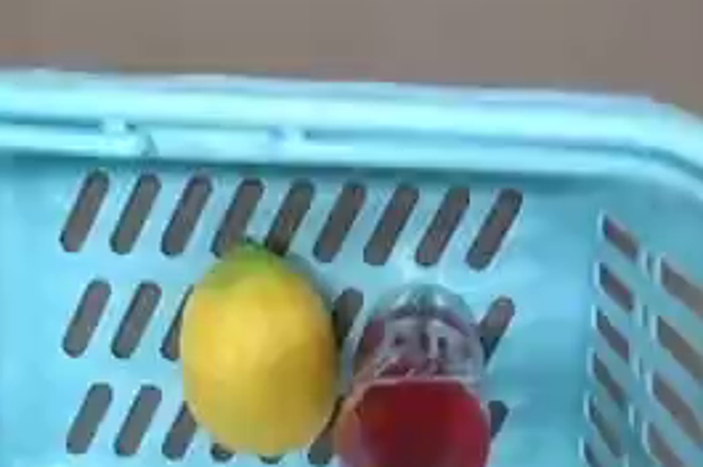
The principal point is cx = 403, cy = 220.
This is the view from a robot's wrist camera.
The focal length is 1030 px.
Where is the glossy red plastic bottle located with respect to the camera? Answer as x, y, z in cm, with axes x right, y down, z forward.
(0.3, 6.6, 29.9)
